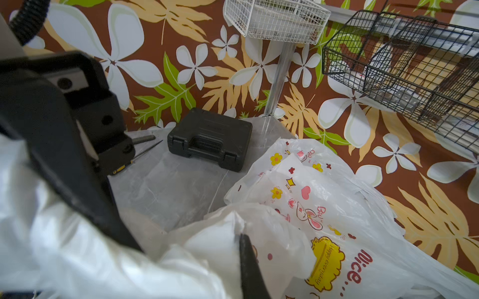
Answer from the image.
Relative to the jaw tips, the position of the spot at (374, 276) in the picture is lower.
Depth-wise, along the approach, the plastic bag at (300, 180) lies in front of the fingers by 277 mm.
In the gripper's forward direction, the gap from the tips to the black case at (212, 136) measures 406 mm.
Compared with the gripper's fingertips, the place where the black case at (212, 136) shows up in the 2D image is higher.
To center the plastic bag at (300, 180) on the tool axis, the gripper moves 149 mm right and 160 mm down.
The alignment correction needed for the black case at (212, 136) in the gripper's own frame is 83 mm left and 106 mm down.
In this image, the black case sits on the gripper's left.
